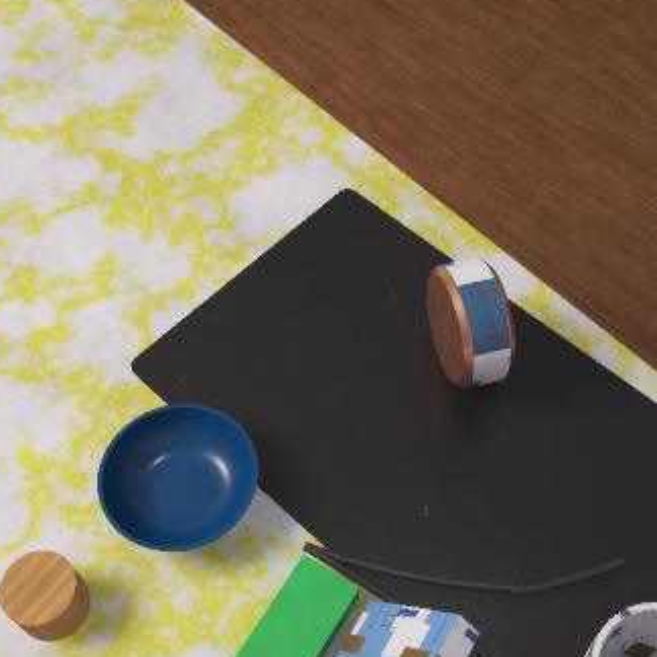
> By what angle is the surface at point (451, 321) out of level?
88°
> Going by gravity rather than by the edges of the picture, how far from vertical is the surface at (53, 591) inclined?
90°
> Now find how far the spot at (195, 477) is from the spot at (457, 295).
20.9 centimeters
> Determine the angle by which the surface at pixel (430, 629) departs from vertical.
38°
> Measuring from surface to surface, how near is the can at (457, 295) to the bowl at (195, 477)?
14.4 centimeters
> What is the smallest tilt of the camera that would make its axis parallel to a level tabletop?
57°
